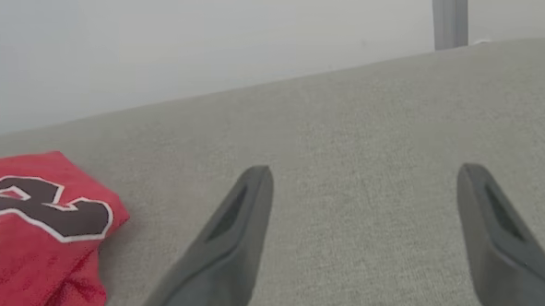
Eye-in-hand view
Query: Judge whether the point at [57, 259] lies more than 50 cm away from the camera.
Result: no
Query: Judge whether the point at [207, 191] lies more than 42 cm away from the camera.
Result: no
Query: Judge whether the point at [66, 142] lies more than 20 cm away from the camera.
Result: yes
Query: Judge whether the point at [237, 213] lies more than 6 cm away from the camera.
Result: yes
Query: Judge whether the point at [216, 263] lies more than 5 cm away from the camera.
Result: yes
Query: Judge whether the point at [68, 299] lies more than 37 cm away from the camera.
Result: no
